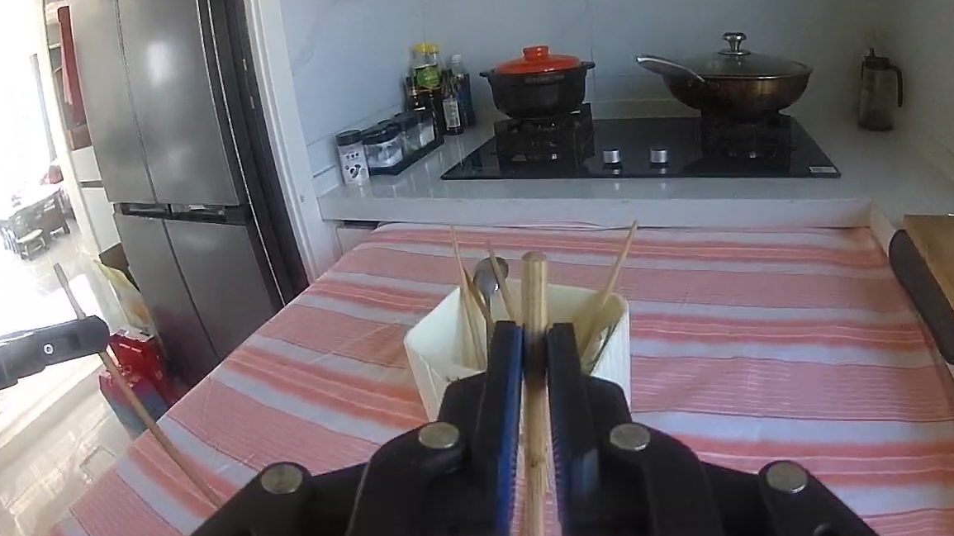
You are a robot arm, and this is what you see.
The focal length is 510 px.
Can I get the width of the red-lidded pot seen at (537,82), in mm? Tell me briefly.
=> The red-lidded pot seen at (537,82): about 209 millimeters.
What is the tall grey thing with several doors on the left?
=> It is a refrigerator.
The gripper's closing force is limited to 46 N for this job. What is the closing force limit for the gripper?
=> The closing force limit is 46 N.
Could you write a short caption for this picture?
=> A gripper holds a wooden stick over a striped tablecloth in a kitchen.
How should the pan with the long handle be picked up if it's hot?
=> By its handle, with a mitt.
